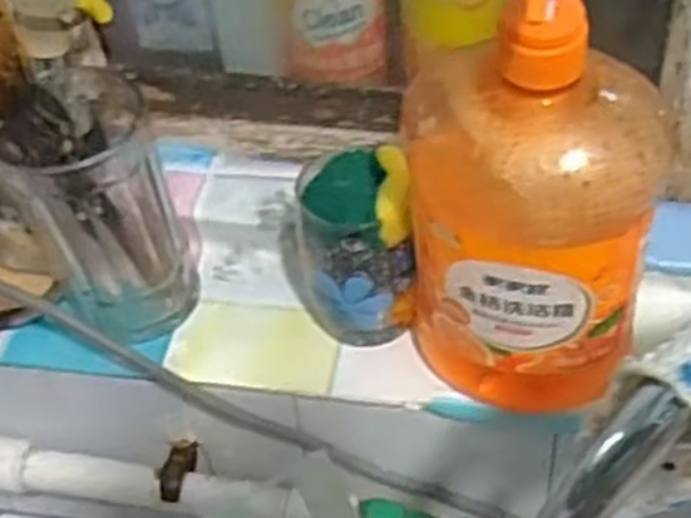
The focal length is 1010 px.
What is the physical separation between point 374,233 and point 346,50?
178 millimetres

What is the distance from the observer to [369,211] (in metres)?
0.512

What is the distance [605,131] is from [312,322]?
0.818 feet

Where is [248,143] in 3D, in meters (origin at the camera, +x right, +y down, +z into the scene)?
(-0.059, -0.071, 0.658)

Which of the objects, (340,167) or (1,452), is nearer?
(340,167)

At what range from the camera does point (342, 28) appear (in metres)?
0.641

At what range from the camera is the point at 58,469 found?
2.035ft

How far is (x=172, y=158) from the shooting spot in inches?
25.81

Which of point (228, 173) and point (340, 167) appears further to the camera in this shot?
point (228, 173)

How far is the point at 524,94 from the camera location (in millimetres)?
422

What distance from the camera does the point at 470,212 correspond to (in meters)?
0.450

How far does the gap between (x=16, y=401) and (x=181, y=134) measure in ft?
0.649

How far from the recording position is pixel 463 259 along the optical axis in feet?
1.546

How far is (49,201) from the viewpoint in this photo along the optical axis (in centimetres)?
54.4

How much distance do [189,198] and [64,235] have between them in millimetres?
104

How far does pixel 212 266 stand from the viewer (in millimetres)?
642

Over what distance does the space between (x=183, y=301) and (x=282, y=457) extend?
11.3 centimetres

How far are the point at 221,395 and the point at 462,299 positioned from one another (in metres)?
0.161

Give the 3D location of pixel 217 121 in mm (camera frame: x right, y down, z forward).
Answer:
(-77, -84, 649)

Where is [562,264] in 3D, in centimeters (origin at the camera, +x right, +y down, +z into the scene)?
(9.9, 0.2, 45.2)
